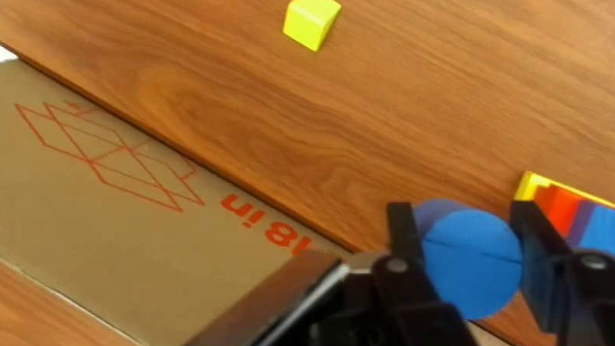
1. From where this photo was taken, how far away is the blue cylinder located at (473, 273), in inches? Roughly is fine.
Roughly 6 inches.
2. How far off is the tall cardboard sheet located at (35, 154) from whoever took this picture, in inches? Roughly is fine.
About 16 inches from the camera.
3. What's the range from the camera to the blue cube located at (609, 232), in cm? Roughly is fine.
I'd say 28 centimetres.
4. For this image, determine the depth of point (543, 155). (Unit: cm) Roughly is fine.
Point (543, 155) sits about 40 centimetres away.
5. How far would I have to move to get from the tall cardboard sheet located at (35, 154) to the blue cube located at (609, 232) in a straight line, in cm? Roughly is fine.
Around 37 centimetres.
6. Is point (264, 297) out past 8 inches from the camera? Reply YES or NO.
NO
